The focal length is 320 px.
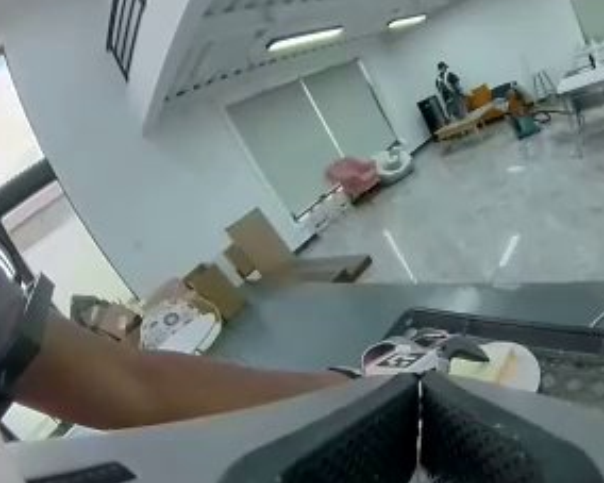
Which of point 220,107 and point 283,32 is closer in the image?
point 283,32

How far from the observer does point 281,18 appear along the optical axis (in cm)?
306.3

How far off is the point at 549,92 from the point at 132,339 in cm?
748.7

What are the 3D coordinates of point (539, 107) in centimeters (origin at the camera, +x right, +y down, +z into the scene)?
(419.4, -251.0, 445.8)

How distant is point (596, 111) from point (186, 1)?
477.8 centimetres

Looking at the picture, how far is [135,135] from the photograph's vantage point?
4.139 meters

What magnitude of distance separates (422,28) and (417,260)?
18.120 feet

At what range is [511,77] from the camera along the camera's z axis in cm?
484.4

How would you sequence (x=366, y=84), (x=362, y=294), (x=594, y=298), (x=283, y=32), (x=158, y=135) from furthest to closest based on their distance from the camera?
1. (x=366, y=84)
2. (x=158, y=135)
3. (x=283, y=32)
4. (x=362, y=294)
5. (x=594, y=298)

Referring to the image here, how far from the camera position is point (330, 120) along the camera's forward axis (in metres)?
5.771

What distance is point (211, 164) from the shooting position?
4.654 meters

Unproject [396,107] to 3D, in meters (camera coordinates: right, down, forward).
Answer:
(2.055, -3.131, 6.840)

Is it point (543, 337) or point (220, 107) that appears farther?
point (220, 107)

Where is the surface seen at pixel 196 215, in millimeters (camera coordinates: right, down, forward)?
(-1429, -330, 4518)

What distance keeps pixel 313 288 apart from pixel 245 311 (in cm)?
92.8

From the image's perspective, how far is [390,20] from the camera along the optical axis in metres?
4.472

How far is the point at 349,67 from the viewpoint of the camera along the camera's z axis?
6.034 m

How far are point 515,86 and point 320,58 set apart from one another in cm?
399.0

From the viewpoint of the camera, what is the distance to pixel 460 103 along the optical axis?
214.20 inches

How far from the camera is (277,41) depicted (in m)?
3.263

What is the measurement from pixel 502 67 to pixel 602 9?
2227 millimetres

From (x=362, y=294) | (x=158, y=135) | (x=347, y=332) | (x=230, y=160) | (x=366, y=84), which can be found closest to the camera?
(x=347, y=332)

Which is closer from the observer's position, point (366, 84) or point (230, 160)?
point (230, 160)
